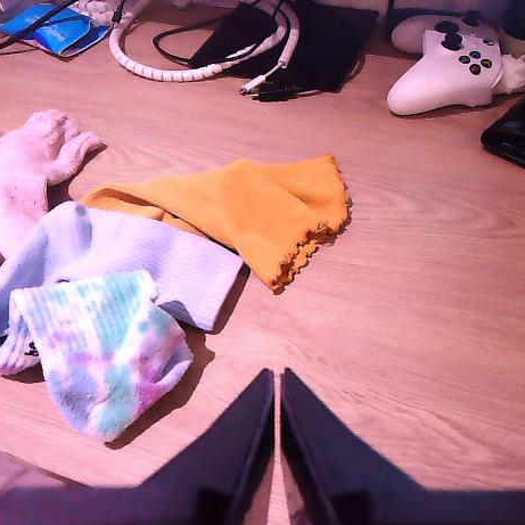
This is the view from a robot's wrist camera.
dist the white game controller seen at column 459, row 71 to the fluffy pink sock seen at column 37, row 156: 40.1cm
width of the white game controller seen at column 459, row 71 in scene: 8.6cm
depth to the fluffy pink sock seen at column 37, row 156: 47.7cm
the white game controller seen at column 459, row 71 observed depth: 48.6cm
